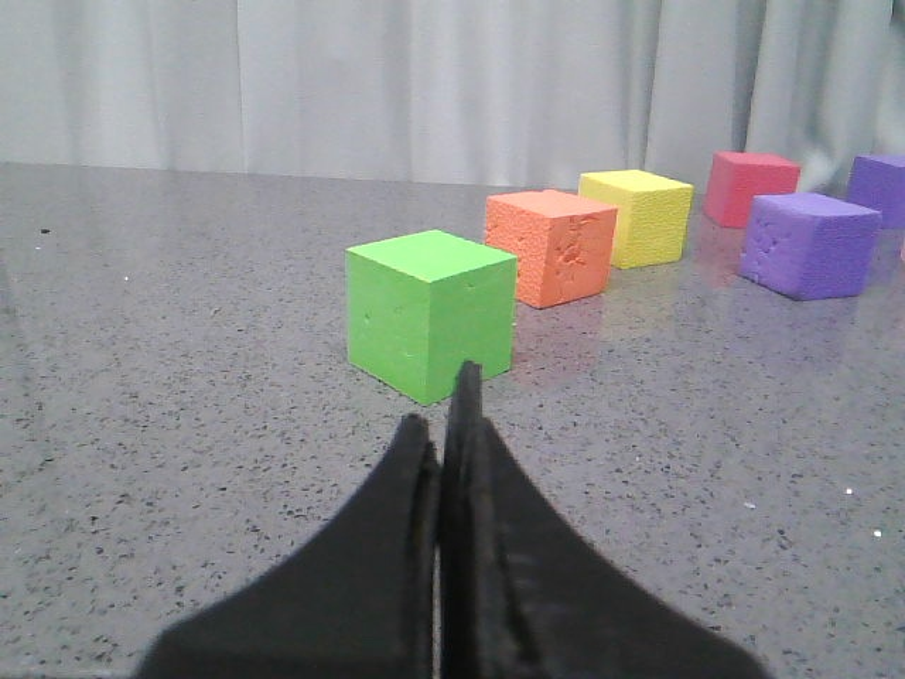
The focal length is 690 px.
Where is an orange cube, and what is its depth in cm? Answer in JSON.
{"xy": [557, 232], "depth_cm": 42.4}
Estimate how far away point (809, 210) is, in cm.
46.6
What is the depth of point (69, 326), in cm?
38.4
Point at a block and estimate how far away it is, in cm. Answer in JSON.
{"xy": [431, 293], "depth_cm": 30.1}
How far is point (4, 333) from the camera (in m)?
0.373
